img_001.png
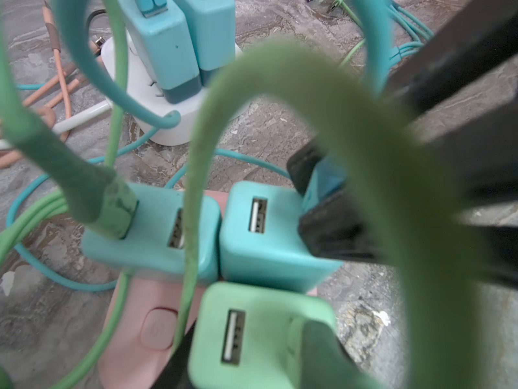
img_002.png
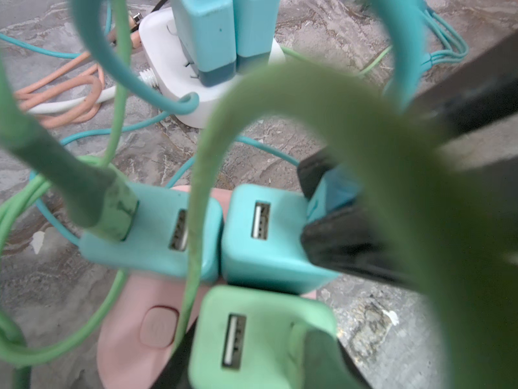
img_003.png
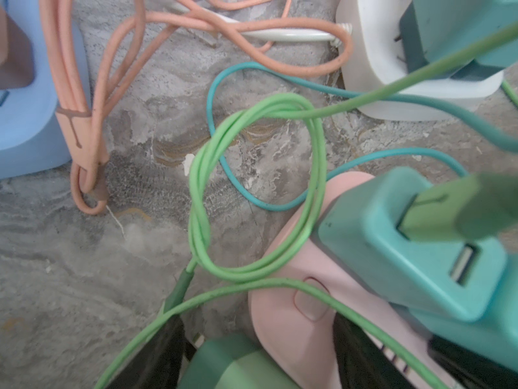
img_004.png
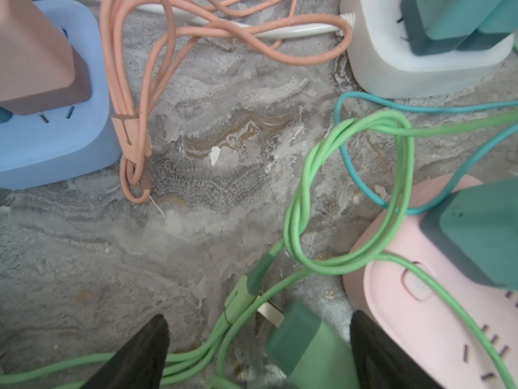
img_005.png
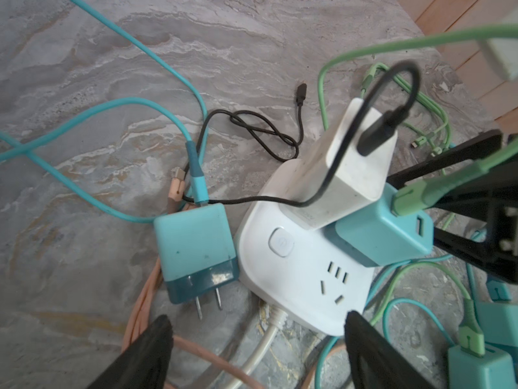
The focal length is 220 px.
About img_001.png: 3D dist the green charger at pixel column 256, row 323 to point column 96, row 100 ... 21.3 centimetres
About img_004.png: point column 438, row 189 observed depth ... 11.9 centimetres
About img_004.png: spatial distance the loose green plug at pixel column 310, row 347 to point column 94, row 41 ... 19.0 centimetres
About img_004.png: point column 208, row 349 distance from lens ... 12.5 centimetres
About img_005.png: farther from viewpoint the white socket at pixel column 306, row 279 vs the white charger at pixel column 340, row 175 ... the white socket
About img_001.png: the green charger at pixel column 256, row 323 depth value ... 6.0 centimetres
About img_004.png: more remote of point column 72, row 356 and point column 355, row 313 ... point column 72, row 356
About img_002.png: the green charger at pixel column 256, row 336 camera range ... 6.0 centimetres
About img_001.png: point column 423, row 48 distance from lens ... 4.9 centimetres
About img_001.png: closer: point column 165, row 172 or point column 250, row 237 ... point column 250, row 237
